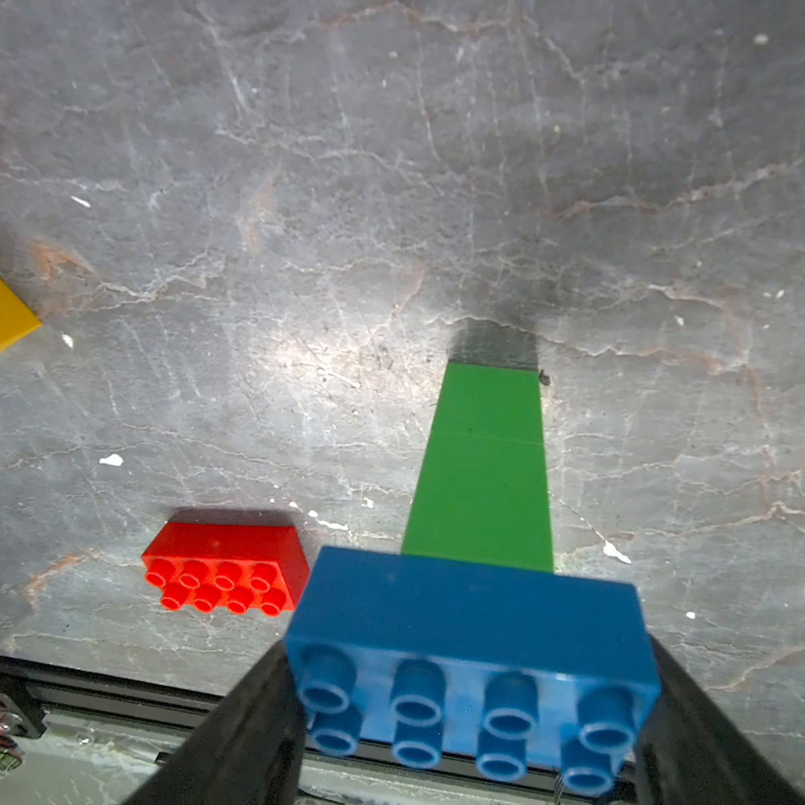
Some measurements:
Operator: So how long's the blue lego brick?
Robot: Looks like 6 cm.
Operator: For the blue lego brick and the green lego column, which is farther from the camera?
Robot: the green lego column
